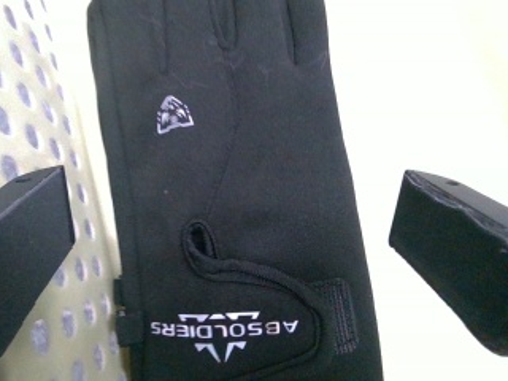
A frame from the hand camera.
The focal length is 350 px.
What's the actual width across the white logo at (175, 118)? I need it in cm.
1.2
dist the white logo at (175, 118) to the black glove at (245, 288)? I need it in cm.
6.6
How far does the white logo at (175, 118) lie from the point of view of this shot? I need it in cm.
12.9
